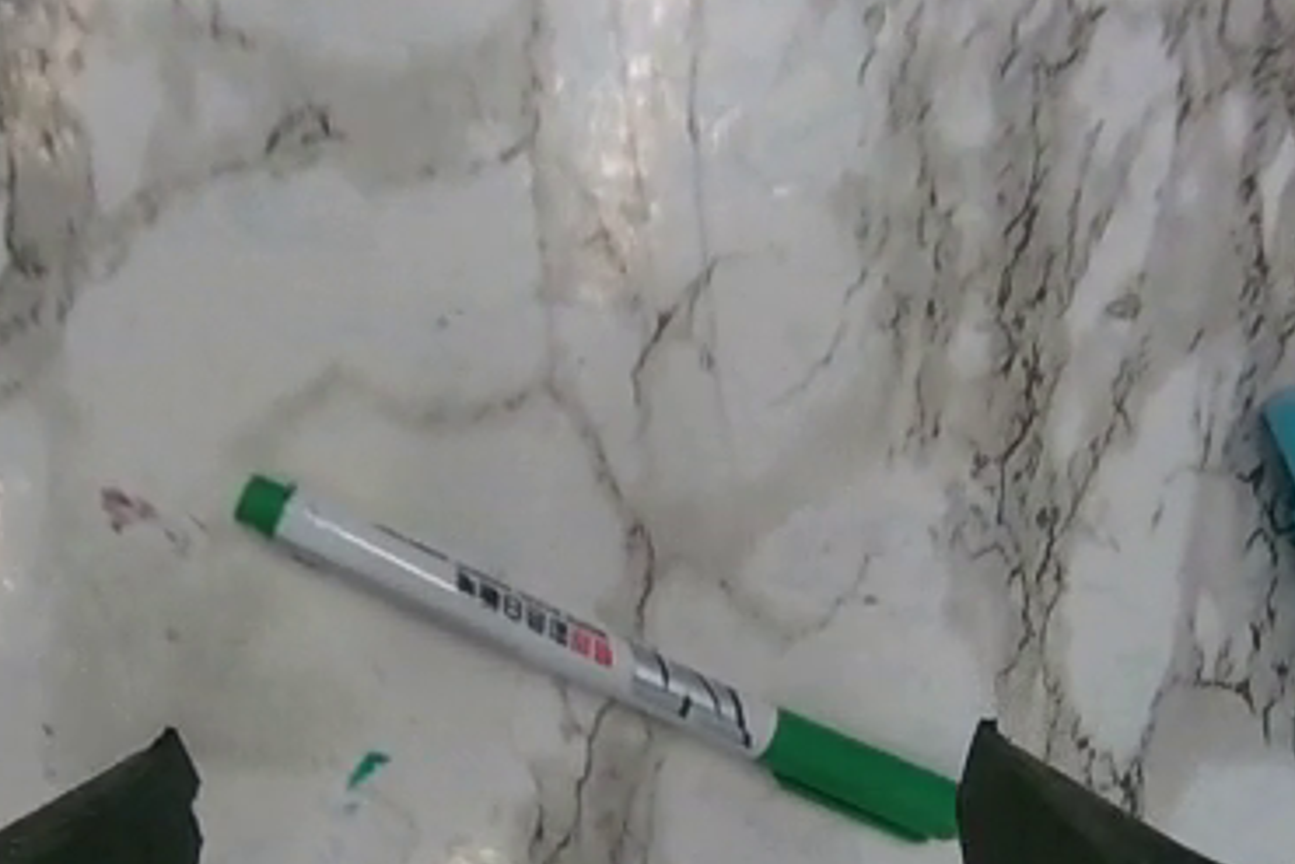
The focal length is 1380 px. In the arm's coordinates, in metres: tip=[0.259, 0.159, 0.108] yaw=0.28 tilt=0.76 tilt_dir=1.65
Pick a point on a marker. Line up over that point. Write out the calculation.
Marker: pixel (866, 785)
Spot straight below the gripper: (493, 647)
Gap right in the image: about 0.066 m
Gap up in the image: about -0.027 m
Image right, in the arm's axes = (cos(yaw), sin(yaw)) = (cos(0.28), sin(0.28)) = (0.961, 0.276)
Image up, in the arm's axes = (-sin(yaw), cos(yaw)) = (-0.276, 0.961)
Move = gap right * image right + gap up * image up = 0.066 * (0.961, 0.276) + (-0.027) * (-0.276, 0.961) = (0.071, -0.008) m
Target = tip + move = (0.259, 0.159) + (0.071, -0.008) = (0.330, 0.151) m
Distance to move = sqrt(0.071^2 + (-0.008)^2) = 0.071 m
Already lined up (within 0.02 m)? 0.071 >= 0.02, so no
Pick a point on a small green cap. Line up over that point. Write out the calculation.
Small green cap: pixel (264, 498)
Spot straight below the gripper: (493, 647)
Gap right in the image: about -0.038 m
Gap up in the image: about 0.027 m
Image right, in the arm's axes = (cos(yaw), sin(yaw)) = (cos(0.28), sin(0.28)) = (0.961, 0.276)
Image up, in the arm's axes = (-sin(yaw), cos(yaw)) = (-0.276, 0.961)
Move = gap right * image right + gap up * image up = -0.038 * (0.961, 0.276) + 0.027 * (-0.276, 0.961) = (-0.044, 0.015) m
Target = tip + move = (0.259, 0.159) + (-0.044, 0.015) = (0.215, 0.174) m
Distance to move = sqrt((-0.044)^2 + 0.015^2) = 0.046 m
Already lined up (within 0.02 m)? 0.046 >= 0.02, so no
